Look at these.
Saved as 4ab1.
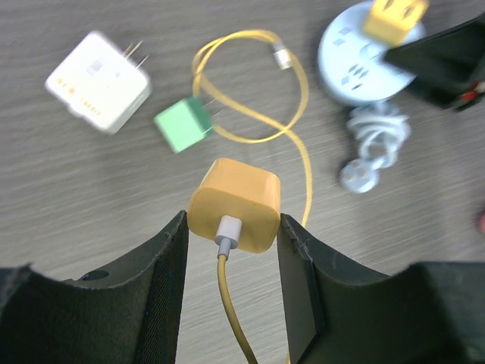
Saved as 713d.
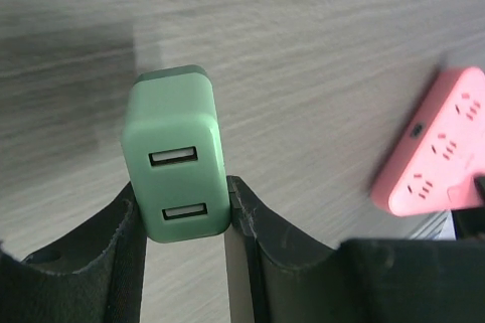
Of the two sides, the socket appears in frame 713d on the right.
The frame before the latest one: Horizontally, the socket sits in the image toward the right.
